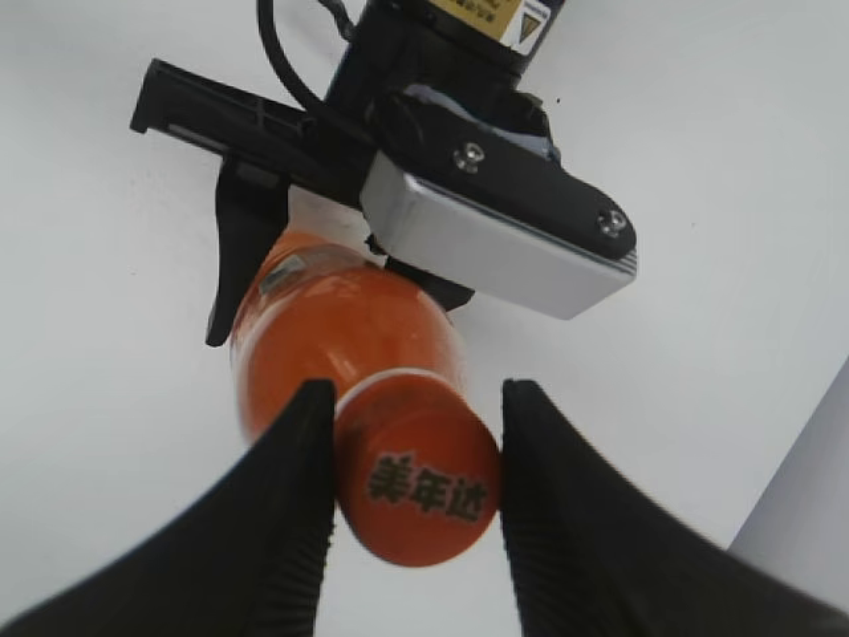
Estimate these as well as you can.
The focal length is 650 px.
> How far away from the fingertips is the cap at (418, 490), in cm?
1.1cm
